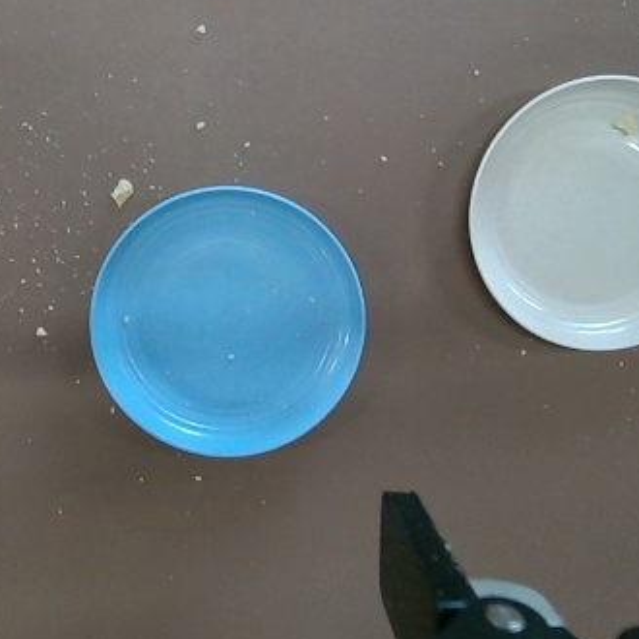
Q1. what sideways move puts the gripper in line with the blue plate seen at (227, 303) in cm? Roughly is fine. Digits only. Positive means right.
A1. +2

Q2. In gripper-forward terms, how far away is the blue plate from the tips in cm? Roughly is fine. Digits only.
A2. 39

